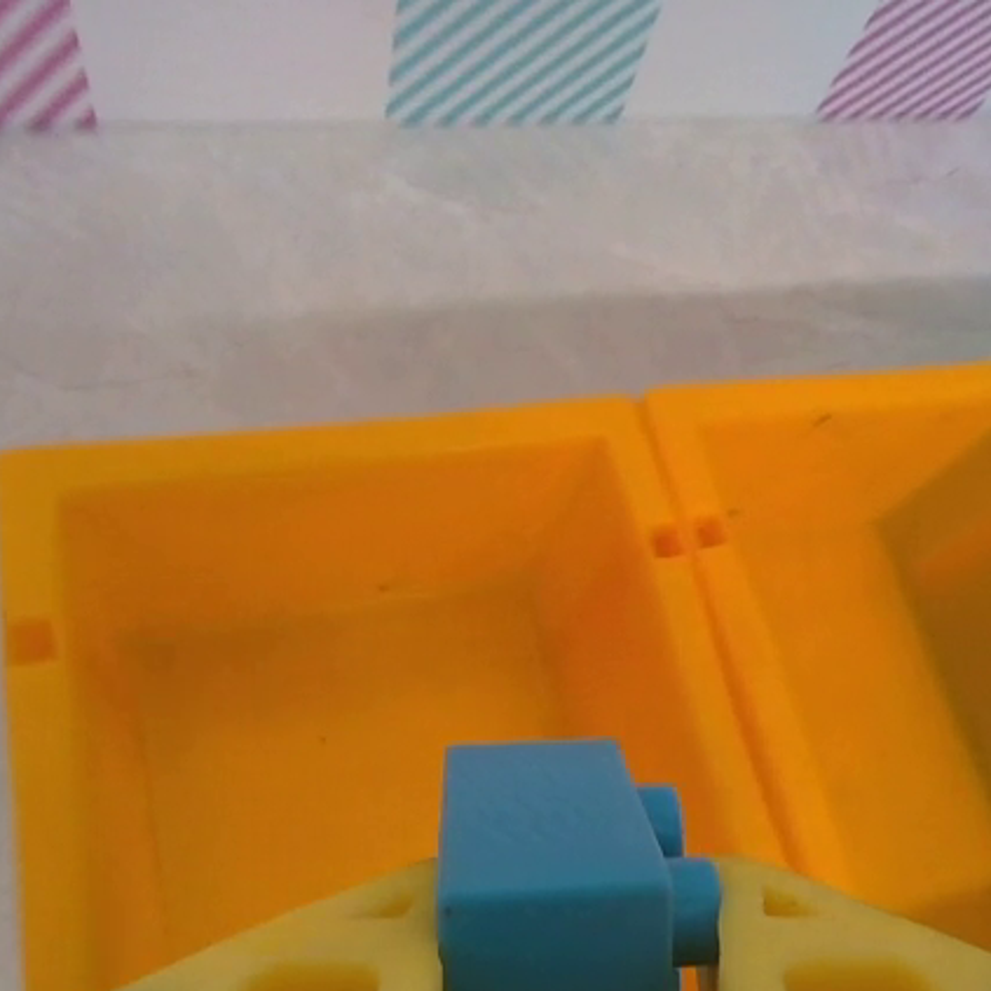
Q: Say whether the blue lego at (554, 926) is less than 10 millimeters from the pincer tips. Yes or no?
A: no
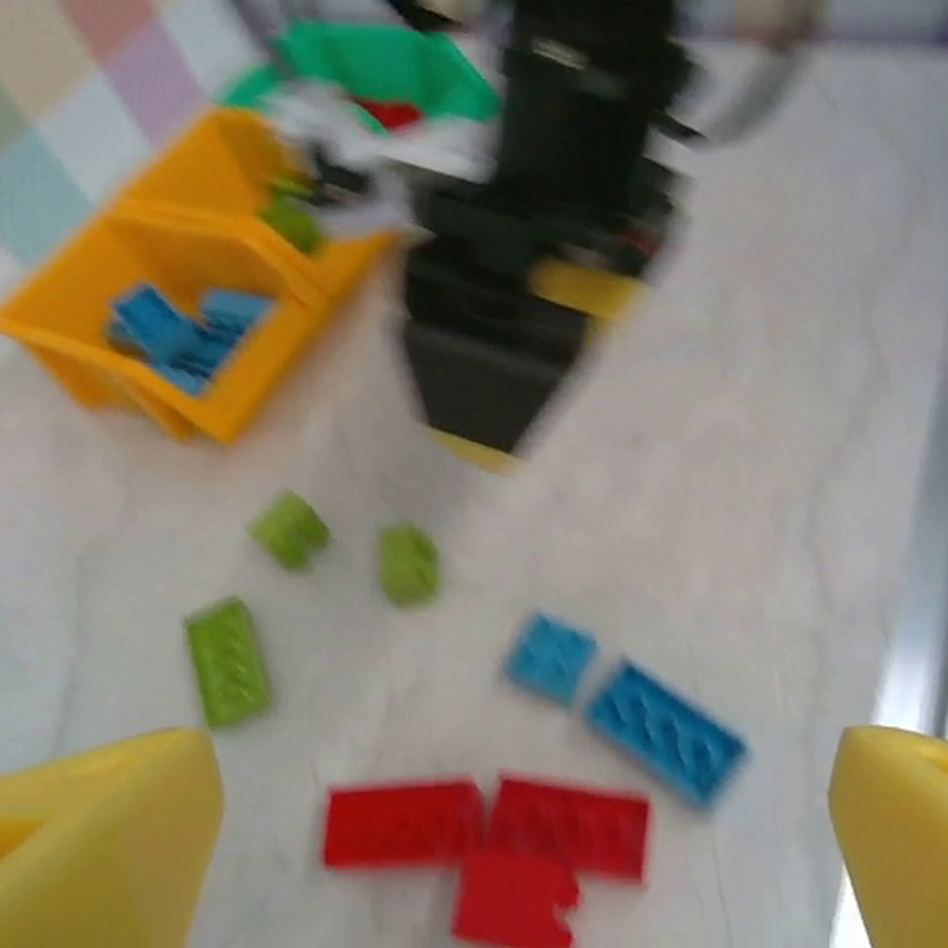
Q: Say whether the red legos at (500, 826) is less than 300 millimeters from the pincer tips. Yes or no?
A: yes
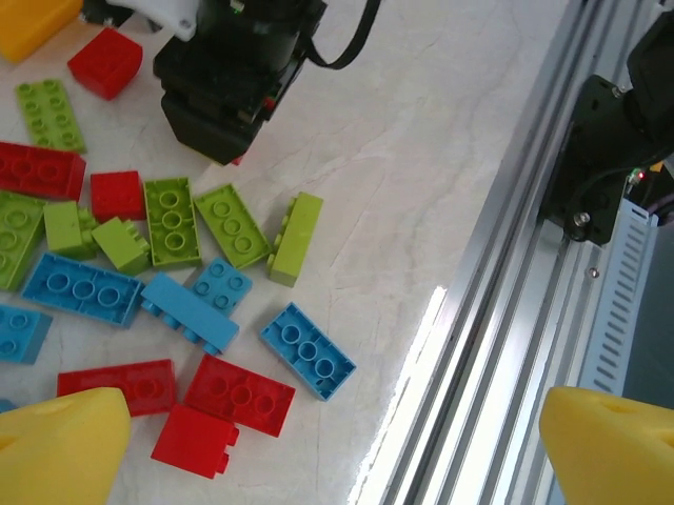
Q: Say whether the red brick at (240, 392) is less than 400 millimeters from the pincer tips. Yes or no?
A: yes
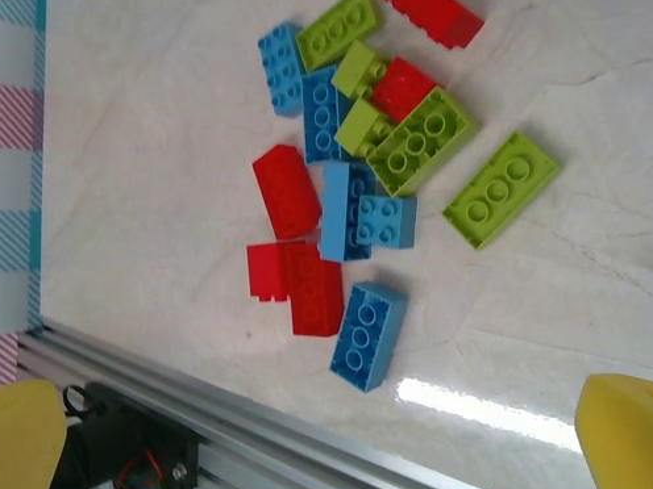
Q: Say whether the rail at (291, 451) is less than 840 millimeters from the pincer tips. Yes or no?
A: yes
